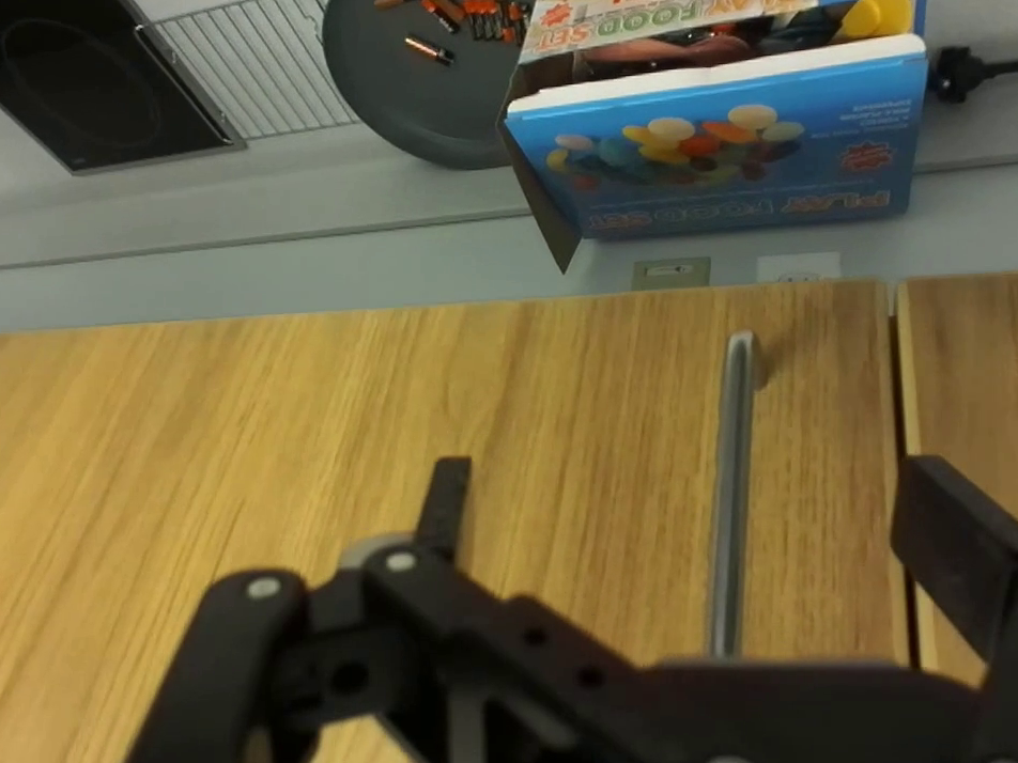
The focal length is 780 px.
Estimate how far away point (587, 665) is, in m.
0.087
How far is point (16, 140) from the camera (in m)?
1.039
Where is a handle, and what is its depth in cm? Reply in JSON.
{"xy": [743, 367], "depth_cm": 22.9}
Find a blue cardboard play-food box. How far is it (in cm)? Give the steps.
Position in the image: (767, 140)
Edges: (503, 135), (916, 135)
Size in the image = 916 - 503 = 413 px
Actual size ≈ 30.0 cm
Depth = focal length × actual size / size in the image = 780 × 30.0 / 413 = 56.7 cm
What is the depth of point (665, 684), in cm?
8.6
